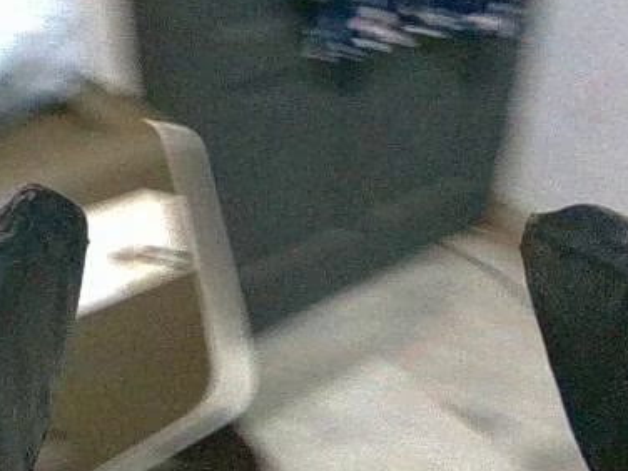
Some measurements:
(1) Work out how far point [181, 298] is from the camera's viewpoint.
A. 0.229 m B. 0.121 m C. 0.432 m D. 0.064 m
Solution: C
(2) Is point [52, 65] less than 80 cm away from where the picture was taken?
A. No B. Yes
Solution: B
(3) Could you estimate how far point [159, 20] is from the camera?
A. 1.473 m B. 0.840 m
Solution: B
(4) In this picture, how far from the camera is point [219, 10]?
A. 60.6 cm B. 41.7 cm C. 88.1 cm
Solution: C
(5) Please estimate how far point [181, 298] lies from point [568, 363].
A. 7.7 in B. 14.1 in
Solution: B
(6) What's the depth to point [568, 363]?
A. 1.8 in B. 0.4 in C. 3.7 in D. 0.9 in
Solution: C
